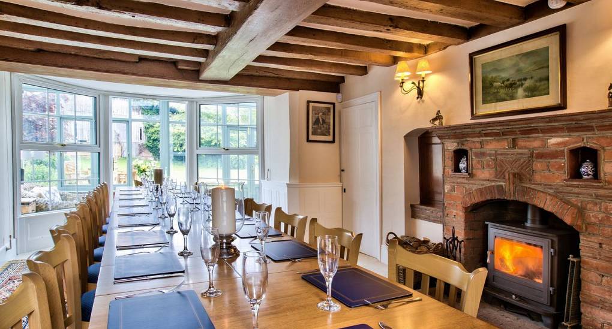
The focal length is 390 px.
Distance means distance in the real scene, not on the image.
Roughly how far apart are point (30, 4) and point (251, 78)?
7.89 feet

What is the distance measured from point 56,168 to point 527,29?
19.8 ft

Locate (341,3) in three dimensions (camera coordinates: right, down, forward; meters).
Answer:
(0.27, -1.20, 2.95)

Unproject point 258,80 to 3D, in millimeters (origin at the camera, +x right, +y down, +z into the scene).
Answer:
(-600, -1056, 4957)

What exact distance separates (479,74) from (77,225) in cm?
322

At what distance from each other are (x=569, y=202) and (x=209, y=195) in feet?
9.62

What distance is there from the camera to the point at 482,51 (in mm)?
3334

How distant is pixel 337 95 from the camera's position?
213 inches

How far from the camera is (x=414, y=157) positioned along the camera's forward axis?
169 inches

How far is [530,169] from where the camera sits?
9.45 feet

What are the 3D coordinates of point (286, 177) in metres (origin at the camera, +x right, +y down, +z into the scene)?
(-0.27, 0.18, 5.39)

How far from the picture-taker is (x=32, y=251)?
17.2ft

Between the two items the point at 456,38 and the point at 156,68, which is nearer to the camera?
the point at 456,38

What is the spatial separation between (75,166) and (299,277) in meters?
5.66

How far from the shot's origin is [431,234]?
4.01m

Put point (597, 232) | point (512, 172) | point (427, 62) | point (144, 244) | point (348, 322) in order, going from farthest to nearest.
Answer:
point (427, 62), point (512, 172), point (597, 232), point (144, 244), point (348, 322)

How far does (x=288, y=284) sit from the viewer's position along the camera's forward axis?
145cm

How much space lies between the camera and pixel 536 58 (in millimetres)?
2908

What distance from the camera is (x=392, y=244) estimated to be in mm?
1665

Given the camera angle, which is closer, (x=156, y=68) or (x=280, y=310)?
(x=280, y=310)

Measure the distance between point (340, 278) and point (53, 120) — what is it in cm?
573

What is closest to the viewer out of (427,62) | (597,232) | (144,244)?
(144,244)
